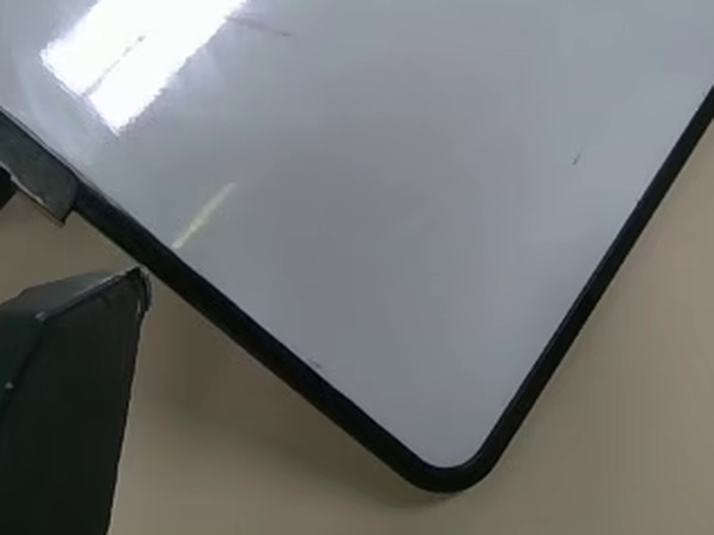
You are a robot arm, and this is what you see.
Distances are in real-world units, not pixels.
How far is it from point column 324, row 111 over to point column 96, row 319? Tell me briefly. My estimate is 3.6 inches.
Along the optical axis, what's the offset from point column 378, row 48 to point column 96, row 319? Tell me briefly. Something like -3.5 inches.
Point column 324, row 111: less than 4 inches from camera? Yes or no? No
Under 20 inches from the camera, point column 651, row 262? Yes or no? Yes
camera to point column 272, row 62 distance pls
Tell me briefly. Around 6.6 inches.
